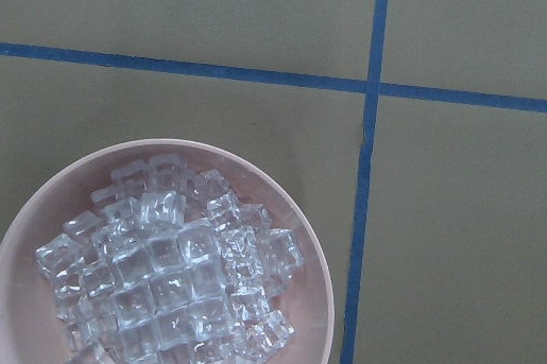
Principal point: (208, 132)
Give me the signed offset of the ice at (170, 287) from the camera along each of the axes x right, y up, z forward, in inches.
-1.0, -4.0, 12.7
